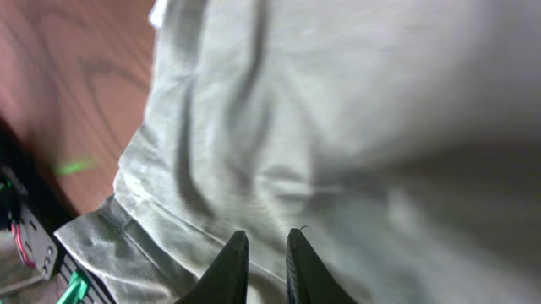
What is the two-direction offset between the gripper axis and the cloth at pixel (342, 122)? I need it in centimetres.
The alignment correction needed for the cloth at pixel (342, 122) in the tool frame is 3.8 cm right and 2.6 cm up.
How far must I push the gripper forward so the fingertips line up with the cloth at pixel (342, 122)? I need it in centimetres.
The approach depth from the fingertips to the cloth at pixel (342, 122) is about 6.3 cm.
